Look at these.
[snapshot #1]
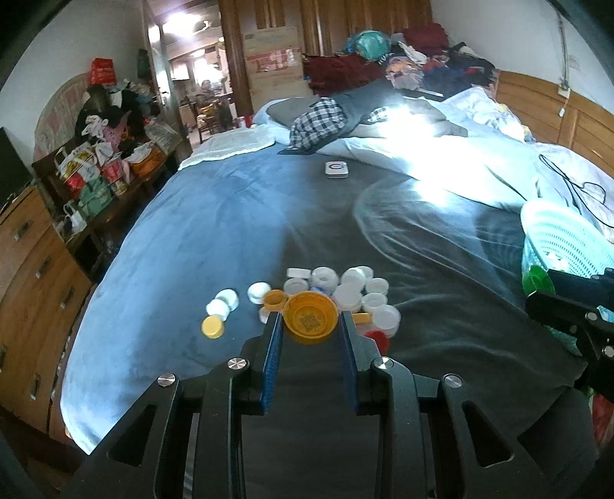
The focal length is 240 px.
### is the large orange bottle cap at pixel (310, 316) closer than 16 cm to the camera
yes

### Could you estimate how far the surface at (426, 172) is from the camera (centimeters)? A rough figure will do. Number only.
56

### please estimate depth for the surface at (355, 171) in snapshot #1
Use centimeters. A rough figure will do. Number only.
61

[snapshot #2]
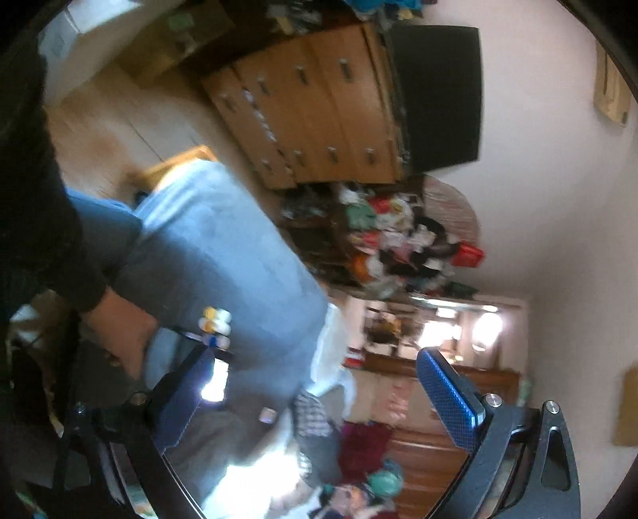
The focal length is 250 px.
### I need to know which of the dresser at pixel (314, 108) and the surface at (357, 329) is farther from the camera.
surface at (357, 329)

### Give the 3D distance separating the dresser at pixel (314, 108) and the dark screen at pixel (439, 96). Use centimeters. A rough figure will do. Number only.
57

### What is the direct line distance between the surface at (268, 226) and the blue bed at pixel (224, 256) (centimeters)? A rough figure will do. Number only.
19

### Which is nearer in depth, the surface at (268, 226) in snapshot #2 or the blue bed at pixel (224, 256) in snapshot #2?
blue bed at pixel (224, 256) in snapshot #2

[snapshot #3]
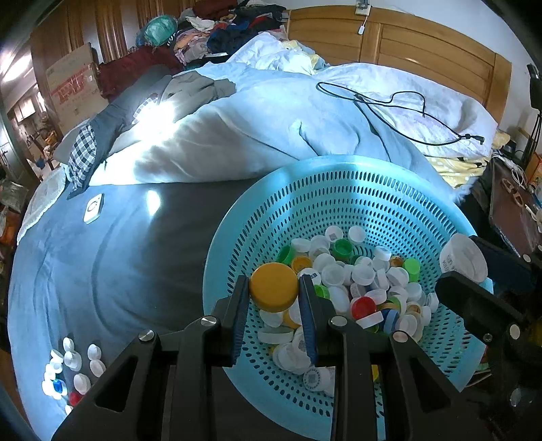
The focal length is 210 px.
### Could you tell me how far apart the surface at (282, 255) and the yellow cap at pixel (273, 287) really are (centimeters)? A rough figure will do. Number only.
19

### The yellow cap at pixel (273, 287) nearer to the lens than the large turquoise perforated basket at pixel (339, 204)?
yes

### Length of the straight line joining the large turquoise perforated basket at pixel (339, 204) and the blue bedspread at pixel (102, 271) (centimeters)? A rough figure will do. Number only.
46

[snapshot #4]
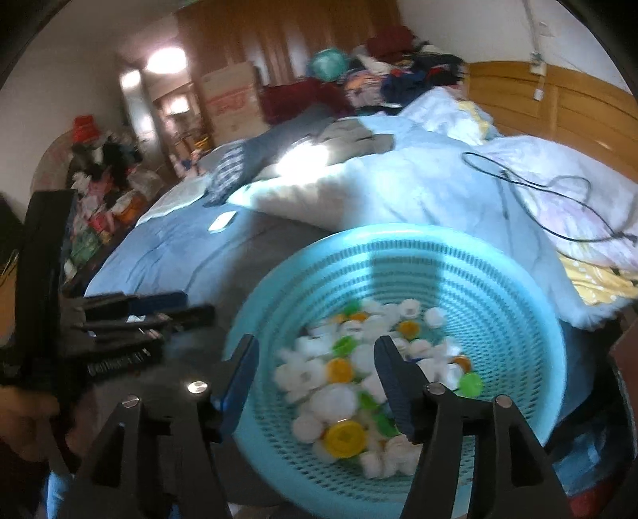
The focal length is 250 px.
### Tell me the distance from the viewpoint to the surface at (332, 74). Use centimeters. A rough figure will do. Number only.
130

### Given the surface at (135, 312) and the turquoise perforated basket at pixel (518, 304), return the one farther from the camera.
turquoise perforated basket at pixel (518, 304)

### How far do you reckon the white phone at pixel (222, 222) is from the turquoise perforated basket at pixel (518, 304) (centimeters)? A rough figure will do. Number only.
73

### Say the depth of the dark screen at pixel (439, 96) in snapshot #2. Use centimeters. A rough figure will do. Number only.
76

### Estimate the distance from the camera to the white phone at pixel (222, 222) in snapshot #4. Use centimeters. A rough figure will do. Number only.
69

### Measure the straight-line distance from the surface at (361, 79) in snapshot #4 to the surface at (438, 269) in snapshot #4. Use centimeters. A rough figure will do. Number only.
163

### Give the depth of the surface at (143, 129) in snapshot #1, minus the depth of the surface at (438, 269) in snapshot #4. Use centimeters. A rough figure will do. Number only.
91

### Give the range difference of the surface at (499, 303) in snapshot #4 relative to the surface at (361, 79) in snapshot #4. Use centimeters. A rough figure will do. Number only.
-101

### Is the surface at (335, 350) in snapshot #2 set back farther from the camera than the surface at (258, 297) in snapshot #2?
yes

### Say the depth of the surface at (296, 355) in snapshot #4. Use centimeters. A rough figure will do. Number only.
27

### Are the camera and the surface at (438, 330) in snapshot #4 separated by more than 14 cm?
yes

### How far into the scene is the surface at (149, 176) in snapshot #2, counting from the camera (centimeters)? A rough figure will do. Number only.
64

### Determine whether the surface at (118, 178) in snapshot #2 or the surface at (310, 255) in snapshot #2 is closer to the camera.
surface at (118, 178) in snapshot #2

